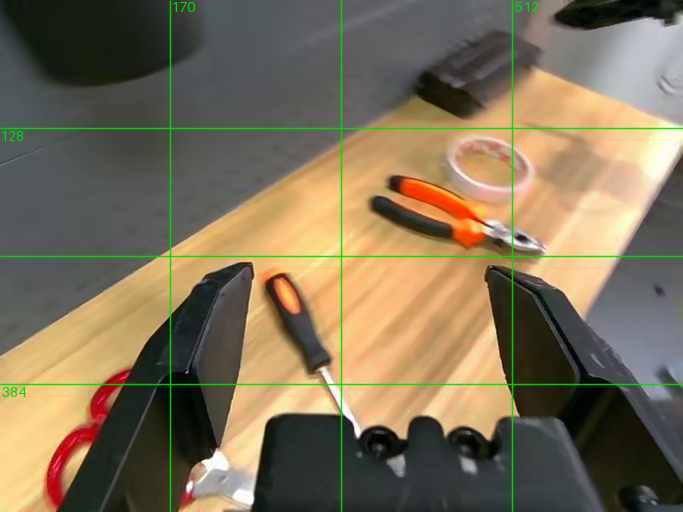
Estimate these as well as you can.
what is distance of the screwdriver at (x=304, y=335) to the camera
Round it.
~29 centimeters
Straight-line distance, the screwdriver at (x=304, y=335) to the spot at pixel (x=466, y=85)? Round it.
~37 centimeters
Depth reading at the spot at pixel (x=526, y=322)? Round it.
~10 centimeters
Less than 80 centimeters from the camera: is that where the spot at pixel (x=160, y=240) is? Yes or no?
Yes
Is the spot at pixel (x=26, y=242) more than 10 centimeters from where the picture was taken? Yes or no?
Yes
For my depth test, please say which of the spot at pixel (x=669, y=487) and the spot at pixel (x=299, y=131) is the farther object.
The spot at pixel (x=299, y=131)
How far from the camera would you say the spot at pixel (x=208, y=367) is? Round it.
~9 centimeters
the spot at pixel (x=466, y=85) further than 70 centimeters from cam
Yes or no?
No
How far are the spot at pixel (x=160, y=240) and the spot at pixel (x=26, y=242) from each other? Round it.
~9 centimeters
